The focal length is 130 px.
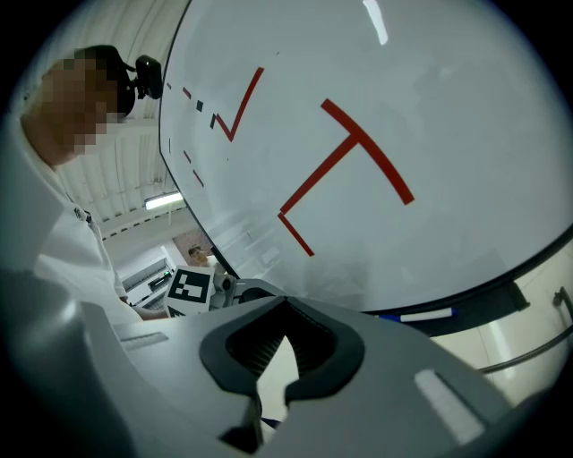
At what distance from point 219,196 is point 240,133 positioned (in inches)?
6.06

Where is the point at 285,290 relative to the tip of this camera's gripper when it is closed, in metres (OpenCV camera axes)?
(0.001, 0.093, 0.197)

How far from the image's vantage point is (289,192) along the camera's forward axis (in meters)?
0.171

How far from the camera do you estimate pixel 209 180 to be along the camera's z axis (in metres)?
0.279

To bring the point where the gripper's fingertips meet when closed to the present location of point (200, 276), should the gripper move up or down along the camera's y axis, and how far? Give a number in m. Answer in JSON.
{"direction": "down", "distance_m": 0.020}

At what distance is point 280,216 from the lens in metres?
0.201

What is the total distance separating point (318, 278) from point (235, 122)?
10.95 inches

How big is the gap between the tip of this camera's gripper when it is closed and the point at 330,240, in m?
0.095

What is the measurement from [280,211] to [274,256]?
0.103 meters

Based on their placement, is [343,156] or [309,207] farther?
[309,207]

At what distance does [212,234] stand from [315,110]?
442 mm

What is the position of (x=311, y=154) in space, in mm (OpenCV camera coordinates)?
(25, -79, 132)

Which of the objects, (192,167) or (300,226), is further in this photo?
(192,167)

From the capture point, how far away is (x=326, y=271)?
198 mm

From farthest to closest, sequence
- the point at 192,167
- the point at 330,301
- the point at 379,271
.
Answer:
the point at 192,167 > the point at 330,301 > the point at 379,271

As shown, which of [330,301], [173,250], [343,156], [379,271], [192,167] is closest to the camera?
[343,156]

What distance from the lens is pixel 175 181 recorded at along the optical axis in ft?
1.514

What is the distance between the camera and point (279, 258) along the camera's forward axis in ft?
0.826

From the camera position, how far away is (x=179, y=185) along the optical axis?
1.435 feet

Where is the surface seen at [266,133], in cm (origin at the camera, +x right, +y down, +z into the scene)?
(-2.7, -11.9, 14.8)

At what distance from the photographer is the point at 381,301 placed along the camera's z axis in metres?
0.160

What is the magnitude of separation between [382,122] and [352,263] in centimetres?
15.8

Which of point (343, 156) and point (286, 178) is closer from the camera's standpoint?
point (343, 156)

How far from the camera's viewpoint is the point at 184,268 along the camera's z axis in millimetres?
175

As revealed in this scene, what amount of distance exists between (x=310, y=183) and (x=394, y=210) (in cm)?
9.2

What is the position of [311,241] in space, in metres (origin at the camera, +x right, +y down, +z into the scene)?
(0.033, 0.019, 0.188)

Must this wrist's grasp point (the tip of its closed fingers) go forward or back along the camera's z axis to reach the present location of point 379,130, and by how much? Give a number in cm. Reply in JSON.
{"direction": "back", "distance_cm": 2.0}
